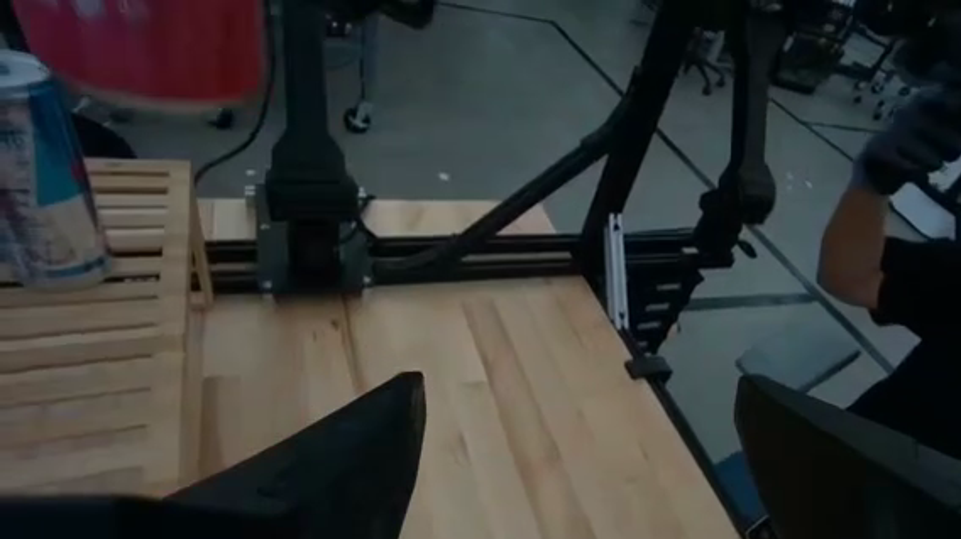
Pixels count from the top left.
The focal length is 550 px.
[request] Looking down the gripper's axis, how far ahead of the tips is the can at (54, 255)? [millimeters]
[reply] about 242 mm
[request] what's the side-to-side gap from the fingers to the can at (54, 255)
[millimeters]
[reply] left 326 mm
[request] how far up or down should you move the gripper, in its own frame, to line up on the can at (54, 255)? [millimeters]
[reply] down 31 mm
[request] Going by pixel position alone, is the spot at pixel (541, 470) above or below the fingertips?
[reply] below
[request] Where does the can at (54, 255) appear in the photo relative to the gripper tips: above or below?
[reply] above
